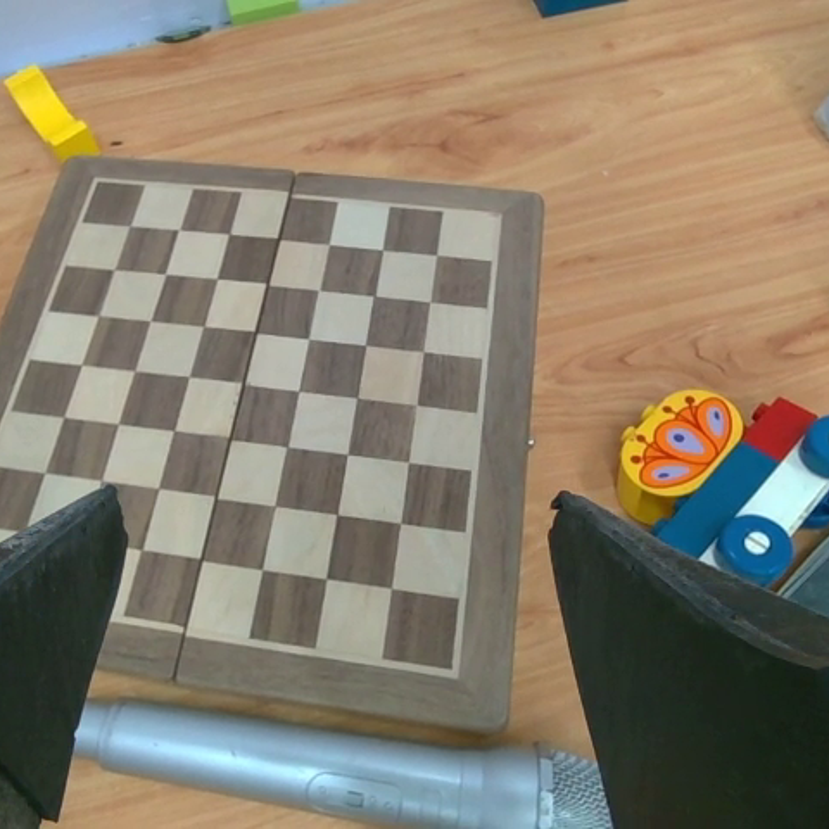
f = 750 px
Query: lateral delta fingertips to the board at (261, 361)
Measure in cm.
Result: Best guess: 4.2 centimeters left.
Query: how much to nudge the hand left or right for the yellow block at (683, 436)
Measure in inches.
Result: Probably 6.3 inches right.
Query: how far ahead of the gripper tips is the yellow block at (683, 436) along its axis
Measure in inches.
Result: Around 5.2 inches to go.
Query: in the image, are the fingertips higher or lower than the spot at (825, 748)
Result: In the image, the fingertips appear higher than the spot at (825, 748).
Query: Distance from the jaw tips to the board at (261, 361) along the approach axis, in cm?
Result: 18.7 centimeters forward.
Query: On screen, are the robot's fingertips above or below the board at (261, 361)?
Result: The robot's fingertips appear below the board at (261, 361) in the shot.
